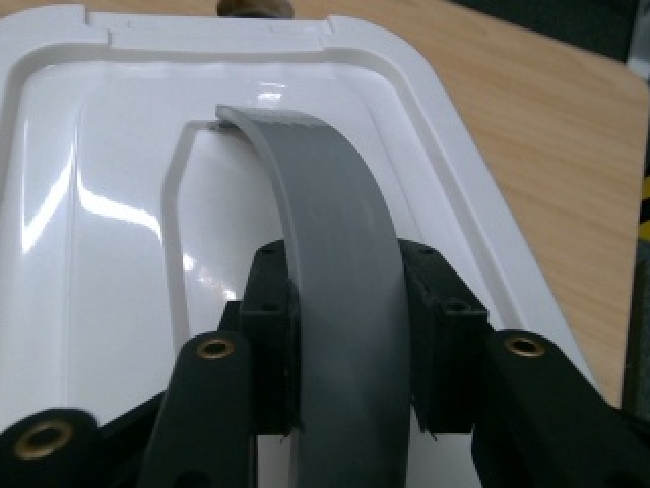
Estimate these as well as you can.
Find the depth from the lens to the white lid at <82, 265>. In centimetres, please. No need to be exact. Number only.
17
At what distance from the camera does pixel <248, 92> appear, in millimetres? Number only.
230
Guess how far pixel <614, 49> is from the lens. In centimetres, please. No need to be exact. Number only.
146
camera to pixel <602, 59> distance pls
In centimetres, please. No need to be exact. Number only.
30
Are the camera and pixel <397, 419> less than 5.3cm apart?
No
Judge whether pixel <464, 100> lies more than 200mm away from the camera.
Yes
